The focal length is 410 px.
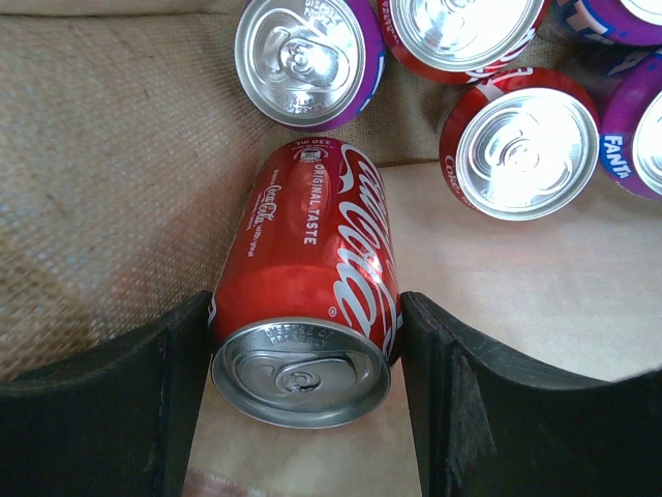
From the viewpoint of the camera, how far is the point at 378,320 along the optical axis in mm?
117

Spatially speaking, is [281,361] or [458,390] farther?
[281,361]

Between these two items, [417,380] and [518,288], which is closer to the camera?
[417,380]

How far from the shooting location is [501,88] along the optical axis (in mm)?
159

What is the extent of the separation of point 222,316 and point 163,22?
12.0 centimetres

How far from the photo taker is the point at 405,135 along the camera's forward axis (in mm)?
280

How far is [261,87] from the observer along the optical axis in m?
0.170

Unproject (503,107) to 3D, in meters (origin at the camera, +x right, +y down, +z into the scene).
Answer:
(0.067, -0.056, 0.157)

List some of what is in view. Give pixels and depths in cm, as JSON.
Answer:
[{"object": "red Coca-Cola can", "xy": [316, 264], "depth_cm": 11.5}]

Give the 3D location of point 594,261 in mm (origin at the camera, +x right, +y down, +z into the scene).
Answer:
(124, 4, 190)

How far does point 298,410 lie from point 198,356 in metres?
0.040

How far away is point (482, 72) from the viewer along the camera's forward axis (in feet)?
0.525

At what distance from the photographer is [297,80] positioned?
168 mm

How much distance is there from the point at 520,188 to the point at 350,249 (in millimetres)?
90

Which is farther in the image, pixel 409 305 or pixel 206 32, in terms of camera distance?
pixel 206 32

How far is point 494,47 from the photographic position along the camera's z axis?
0.151 m

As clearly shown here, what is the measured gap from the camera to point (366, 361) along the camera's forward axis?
11.7cm
